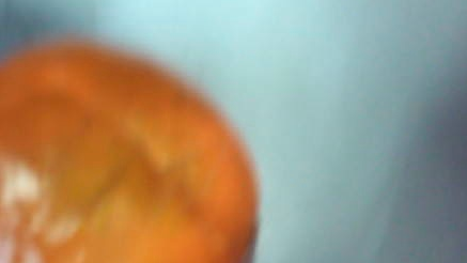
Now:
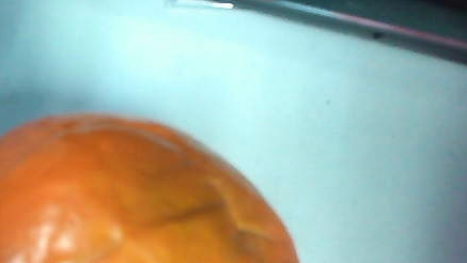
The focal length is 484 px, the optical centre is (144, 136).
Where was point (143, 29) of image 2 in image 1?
out of view
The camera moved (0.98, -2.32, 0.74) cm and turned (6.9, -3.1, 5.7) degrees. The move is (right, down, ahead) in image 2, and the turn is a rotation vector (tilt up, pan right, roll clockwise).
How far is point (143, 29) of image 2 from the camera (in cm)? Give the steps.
In image 1: out of view, so can't triangulate
Estimated depth ≈ 14.9 cm
